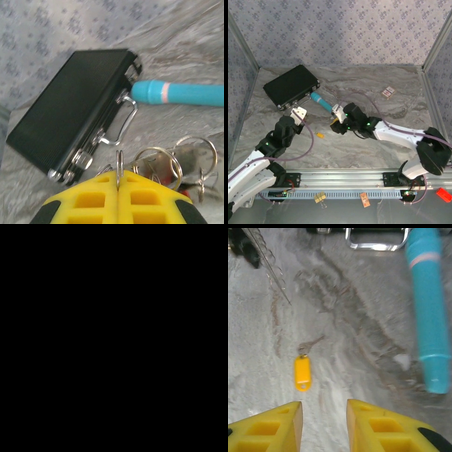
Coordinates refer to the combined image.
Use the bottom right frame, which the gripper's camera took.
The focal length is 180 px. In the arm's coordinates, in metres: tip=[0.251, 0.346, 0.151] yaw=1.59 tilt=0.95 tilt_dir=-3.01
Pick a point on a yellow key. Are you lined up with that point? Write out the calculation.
Yellow key: at (302, 370)
Spot straight below the gripper: (342, 425)
Error right in the picture ≈ -0.048 m
Error up in the picture ≈ 0.066 m
Picture right, in the arm's axes = (cos(yaw), sin(yaw)) = (cos(1.59), sin(1.59)) = (-0.019, 1.000)
Picture up, in the arm's axes = (-sin(yaw), cos(yaw)) = (-1.000, -0.019)
Move = error right × picture right + error up × picture up = -0.048 × (-0.019, 1.000) + 0.066 × (-1.000, -0.019) = (-0.065, -0.049) m
New position = tip + move = (0.251, 0.346) + (-0.065, -0.049) = (0.186, 0.297) m
Distance to move = √((-0.065)² + (-0.049)²) = 0.081 m
Lined up (within 0.02 m)? 0.081 ≥ 0.02, so no
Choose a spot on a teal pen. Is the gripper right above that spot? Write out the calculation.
Teal pen: at (427, 312)
Spot straight below the gripper: (342, 425)
Error right in the picture ≈ 0.110 m
Error up in the picture ≈ 0.117 m
Picture right, in the arm's axes = (cos(yaw), sin(yaw)) = (cos(1.59), sin(1.59)) = (-0.019, 1.000)
Picture up, in the arm's axes = (-sin(yaw), cos(yaw)) = (-1.000, -0.019)
Move = error right × picture right + error up × picture up = 0.110 × (-0.019, 1.000) + 0.117 × (-1.000, -0.019) = (-0.119, 0.108) m
New position = tip + move = (0.251, 0.346) + (-0.119, 0.108) = (0.132, 0.454) m
Distance to move = √((-0.119)² + 0.108²) = 0.161 m
Lined up (within 0.02 m)? 0.161 ≥ 0.02, so no
